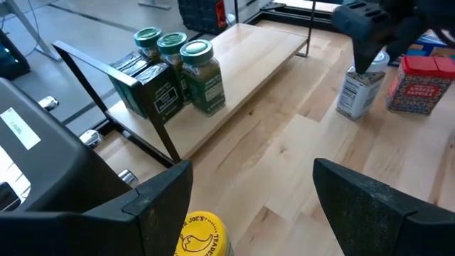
(1) I'd like the distance from the camera to the green lid @ (196, 50). Answer in a sentence.
Solution: The green lid @ (196, 50) sits 306 mm from the camera.
(2) Give me the width of the green-lidded spice jar @ (201, 68), please. Answer in a sentence.
Solution: The true width of the green-lidded spice jar @ (201, 68) is 51 mm.
(3) How long is the green-lidded spice jar @ (201, 68) in reality? Answer in a sentence.
Solution: Tip to tip, the green-lidded spice jar @ (201, 68) measures about 111 mm.
(4) Estimate depth: the yellow-lidded jar @ (204, 241). Answer in a sentence.
Solution: The yellow-lidded jar @ (204, 241) appears at a camera distance of 185 mm.
(5) How wide is the green lid @ (196, 50), for grasping purposes? Answer in a sentence.
Solution: A grasp on the green lid @ (196, 50) requires a jaw opening of about 42 mm.
